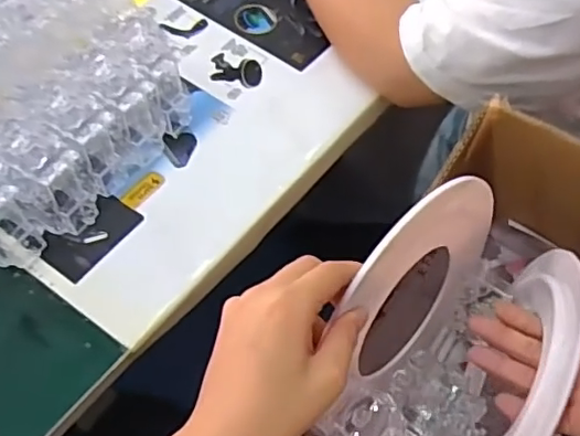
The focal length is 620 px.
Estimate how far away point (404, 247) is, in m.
0.398
